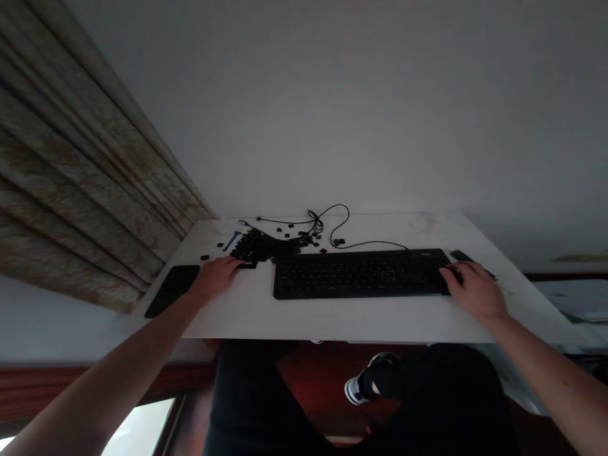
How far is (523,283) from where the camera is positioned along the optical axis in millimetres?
439

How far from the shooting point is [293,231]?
60.9 centimetres

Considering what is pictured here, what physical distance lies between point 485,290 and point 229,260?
53.7 cm

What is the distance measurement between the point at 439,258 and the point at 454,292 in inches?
4.51

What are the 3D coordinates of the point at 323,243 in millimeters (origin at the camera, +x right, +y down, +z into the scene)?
(54, 58, 561)

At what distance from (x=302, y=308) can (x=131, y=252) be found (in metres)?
0.406

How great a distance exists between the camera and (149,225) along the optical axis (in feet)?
1.541

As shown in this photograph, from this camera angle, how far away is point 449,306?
0.408 m

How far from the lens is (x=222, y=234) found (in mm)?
609

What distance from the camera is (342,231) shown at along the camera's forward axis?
0.586 m

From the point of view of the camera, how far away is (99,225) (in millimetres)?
343

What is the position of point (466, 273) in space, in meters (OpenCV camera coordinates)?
(0.327, 0.123, 0.406)

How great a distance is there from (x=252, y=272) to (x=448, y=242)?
51.8cm

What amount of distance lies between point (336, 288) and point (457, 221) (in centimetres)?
44.8

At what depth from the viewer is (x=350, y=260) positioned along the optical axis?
513 millimetres

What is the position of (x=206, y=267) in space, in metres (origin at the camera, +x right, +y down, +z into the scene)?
(-0.235, 0.128, 0.471)

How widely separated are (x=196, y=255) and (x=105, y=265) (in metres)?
0.197

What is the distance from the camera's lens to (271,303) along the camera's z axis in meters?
0.439

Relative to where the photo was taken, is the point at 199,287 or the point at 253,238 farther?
the point at 253,238
